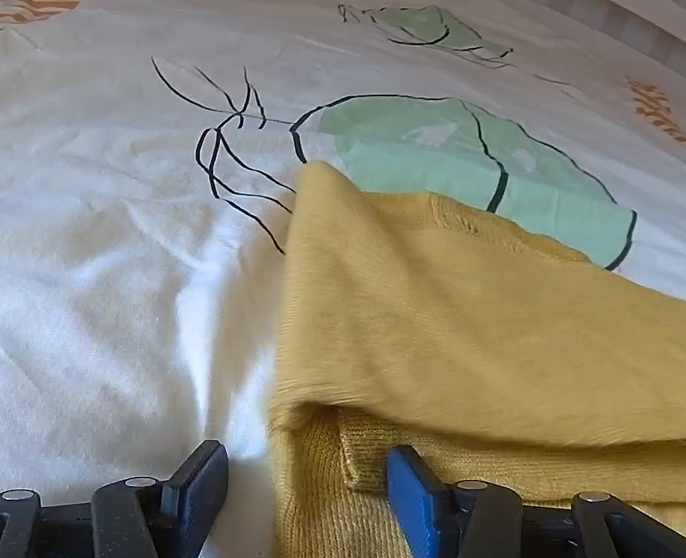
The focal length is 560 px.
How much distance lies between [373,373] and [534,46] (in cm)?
89.5

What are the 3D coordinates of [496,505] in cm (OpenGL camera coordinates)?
(2.8, -3.9, -9.1)

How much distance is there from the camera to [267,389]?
155mm

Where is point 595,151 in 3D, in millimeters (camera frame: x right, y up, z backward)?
(234, 122, -473)

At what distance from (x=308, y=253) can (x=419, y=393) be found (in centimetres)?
7.5

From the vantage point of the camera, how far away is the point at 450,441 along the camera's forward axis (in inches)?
5.73

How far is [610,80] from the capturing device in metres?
0.88

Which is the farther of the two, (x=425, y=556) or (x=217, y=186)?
(x=217, y=186)

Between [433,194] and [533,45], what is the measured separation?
0.73 metres

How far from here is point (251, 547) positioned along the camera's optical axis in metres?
0.12

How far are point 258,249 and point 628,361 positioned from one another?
0.15 meters

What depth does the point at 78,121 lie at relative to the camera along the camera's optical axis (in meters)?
0.26

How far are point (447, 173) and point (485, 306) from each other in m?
0.14

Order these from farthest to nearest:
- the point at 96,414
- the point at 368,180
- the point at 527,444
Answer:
1. the point at 368,180
2. the point at 527,444
3. the point at 96,414

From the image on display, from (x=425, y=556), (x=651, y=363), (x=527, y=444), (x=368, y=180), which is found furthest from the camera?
(x=368, y=180)

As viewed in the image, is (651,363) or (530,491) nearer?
(530,491)

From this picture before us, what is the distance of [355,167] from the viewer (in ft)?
0.98

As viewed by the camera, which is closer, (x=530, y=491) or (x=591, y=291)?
(x=530, y=491)

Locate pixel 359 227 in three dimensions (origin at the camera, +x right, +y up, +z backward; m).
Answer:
(0.006, 0.020, -0.221)

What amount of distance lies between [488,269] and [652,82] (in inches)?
40.30

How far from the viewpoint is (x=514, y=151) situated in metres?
0.41

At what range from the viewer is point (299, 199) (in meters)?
0.24

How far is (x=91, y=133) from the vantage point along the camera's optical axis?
9.85 inches
